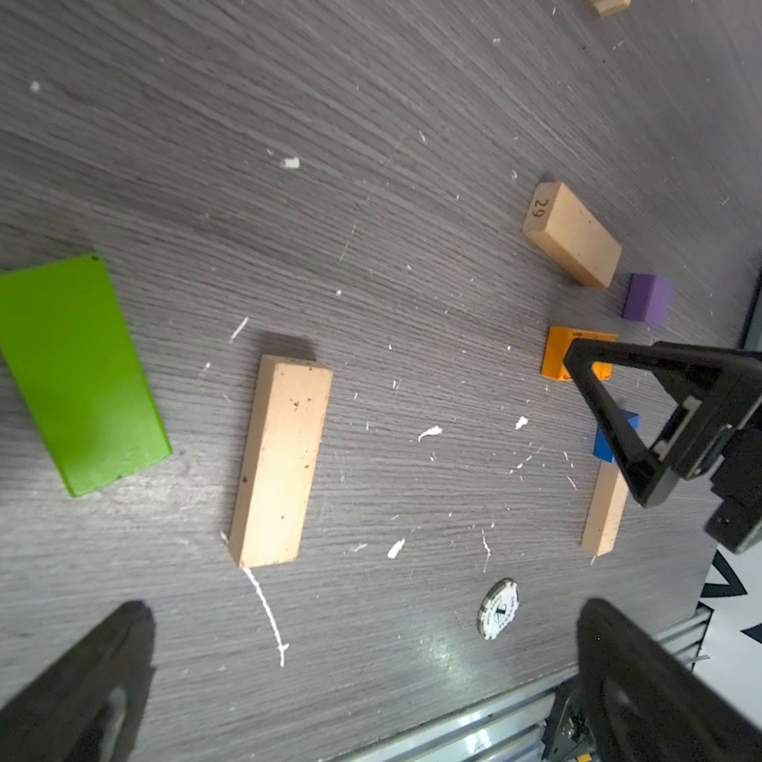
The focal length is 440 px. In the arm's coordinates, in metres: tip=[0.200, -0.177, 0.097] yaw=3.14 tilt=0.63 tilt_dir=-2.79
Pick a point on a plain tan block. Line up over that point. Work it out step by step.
Plain tan block: at (293, 383)
Where the gripper would land: (217, 467)
Error right in the picture: about 0.026 m
Error up in the picture: about 0.030 m
Picture right, in the arm's axes = (cos(yaw), sin(yaw)) = (cos(3.14), sin(3.14)) = (-1.000, 0.002)
Picture up, in the arm's axes = (-sin(yaw), cos(yaw)) = (-0.002, -1.000)
Move = error right * picture right + error up * picture up = 0.026 * (-1.000, 0.002) + 0.030 * (-0.002, -1.000) = (-0.026, -0.030) m
Goal = tip + move = (0.200, -0.177) + (-0.026, -0.030) = (0.174, -0.207) m
Distance to move = sqrt((-0.026)^2 + (-0.030)^2) = 0.040 m
Lined up already (within 0.02 m)? 0.040 >= 0.02, so no
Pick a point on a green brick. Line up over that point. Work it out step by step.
Green brick: at (52, 313)
Where the gripper would land: (217, 467)
Error right in the picture: about -0.043 m
Error up in the picture: about 0.059 m
Picture right, in the arm's axes = (cos(yaw), sin(yaw)) = (cos(3.14), sin(3.14)) = (-1.000, 0.002)
Picture up, in the arm's axes = (-sin(yaw), cos(yaw)) = (-0.002, -1.000)
Move = error right * picture right + error up * picture up = -0.043 * (-1.000, 0.002) + 0.059 * (-0.002, -1.000) = (0.043, -0.059) m
Goal = tip + move = (0.200, -0.177) + (0.043, -0.059) = (0.243, -0.236) m
Distance to move = sqrt(0.043^2 + (-0.059)^2) = 0.073 m
Lined up already (within 0.02 m)? 0.073 >= 0.02, so no
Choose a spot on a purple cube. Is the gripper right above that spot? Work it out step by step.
Purple cube: at (652, 288)
Where the gripper would land: (217, 467)
Error right in the picture: about 0.285 m
Error up in the picture: about 0.050 m
Picture right, in the arm's axes = (cos(yaw), sin(yaw)) = (cos(3.14), sin(3.14)) = (-1.000, 0.002)
Picture up, in the arm's axes = (-sin(yaw), cos(yaw)) = (-0.002, -1.000)
Move = error right * picture right + error up * picture up = 0.285 * (-1.000, 0.002) + 0.050 * (-0.002, -1.000) = (-0.285, -0.049) m
Goal = tip + move = (0.200, -0.177) + (-0.285, -0.049) = (-0.085, -0.226) m
Distance to move = sqrt((-0.285)^2 + (-0.049)^2) = 0.289 m
Lined up (within 0.02 m)? 0.289 >= 0.02, so no
